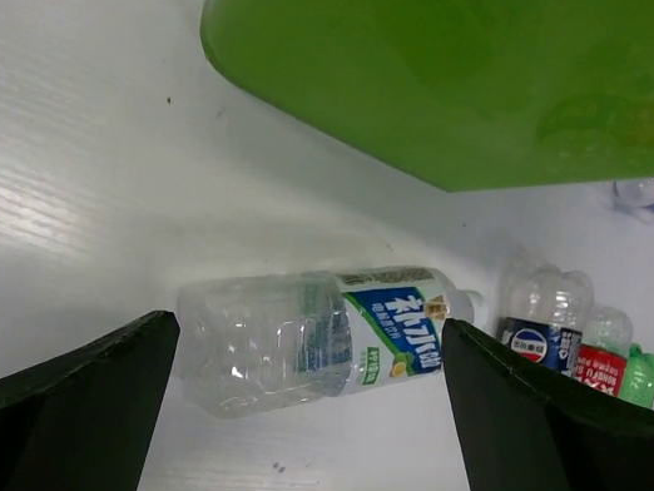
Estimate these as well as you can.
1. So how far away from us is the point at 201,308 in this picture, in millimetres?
251
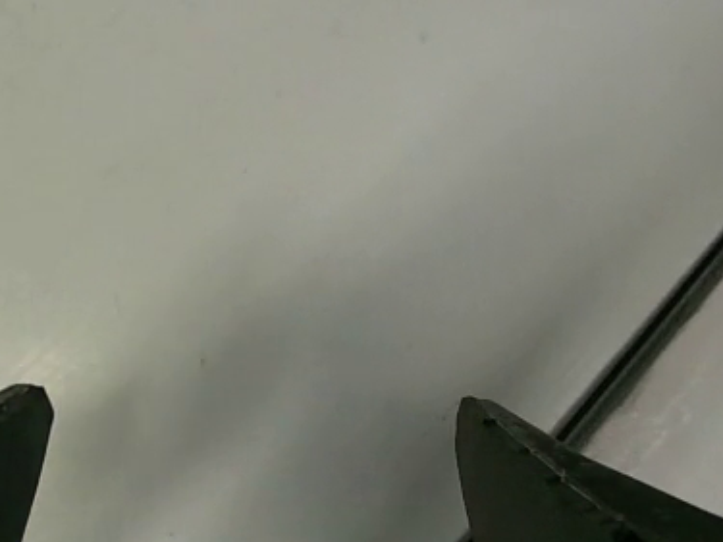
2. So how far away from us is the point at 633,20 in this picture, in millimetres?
322
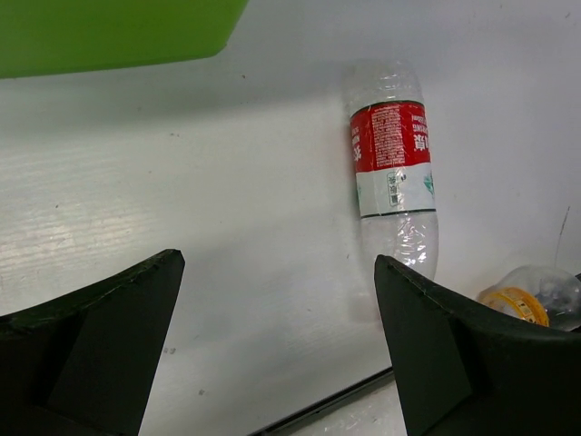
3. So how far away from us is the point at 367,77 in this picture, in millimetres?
310
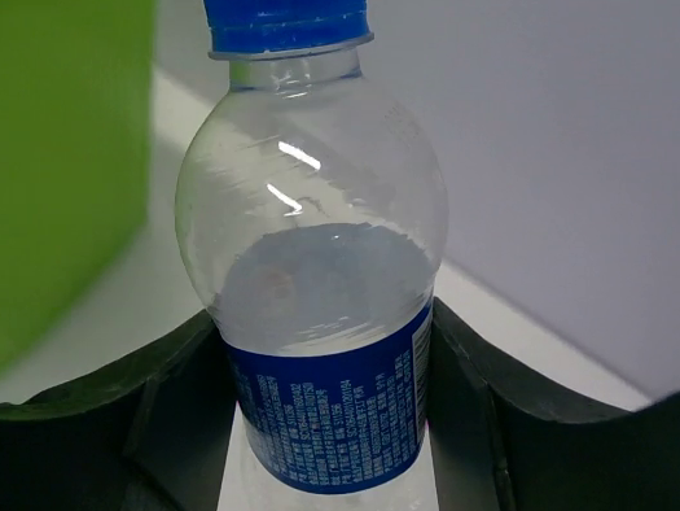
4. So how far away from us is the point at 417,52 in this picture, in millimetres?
440
